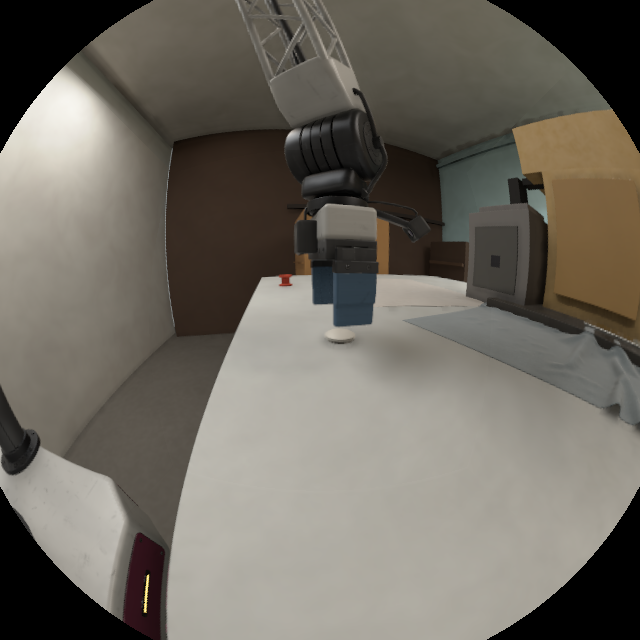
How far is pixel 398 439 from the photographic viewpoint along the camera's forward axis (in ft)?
0.406

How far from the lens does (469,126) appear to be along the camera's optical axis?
132.4 centimetres

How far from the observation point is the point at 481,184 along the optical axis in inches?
71.84

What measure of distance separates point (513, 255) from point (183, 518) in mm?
762

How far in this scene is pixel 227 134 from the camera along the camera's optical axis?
5.897 feet

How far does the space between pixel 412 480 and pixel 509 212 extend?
704 mm

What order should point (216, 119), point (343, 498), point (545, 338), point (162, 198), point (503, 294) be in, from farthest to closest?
point (162, 198) > point (216, 119) > point (503, 294) > point (545, 338) > point (343, 498)

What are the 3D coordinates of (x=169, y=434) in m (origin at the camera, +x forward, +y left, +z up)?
(0.893, 0.843, -0.641)

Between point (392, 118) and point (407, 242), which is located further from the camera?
point (407, 242)

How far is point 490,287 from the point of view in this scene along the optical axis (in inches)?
20.56

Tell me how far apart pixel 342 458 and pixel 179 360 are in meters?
2.162

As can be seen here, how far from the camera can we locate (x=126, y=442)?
73.4 cm

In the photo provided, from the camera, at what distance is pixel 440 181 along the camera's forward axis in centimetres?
252.0

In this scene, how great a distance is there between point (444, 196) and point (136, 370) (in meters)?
4.415

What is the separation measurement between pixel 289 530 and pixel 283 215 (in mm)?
2593

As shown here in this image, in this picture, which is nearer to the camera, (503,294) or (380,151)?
(380,151)

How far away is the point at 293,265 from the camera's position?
2.466m

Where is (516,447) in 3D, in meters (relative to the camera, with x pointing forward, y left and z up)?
(0.088, -0.138, -0.090)

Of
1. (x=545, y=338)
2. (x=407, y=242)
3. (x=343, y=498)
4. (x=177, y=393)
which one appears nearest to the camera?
(x=343, y=498)

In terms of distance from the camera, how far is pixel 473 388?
0.167 meters

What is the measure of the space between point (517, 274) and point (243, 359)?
688 millimetres

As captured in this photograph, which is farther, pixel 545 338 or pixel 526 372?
pixel 545 338

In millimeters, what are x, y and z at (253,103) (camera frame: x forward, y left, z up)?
(1331, 669, 2178)
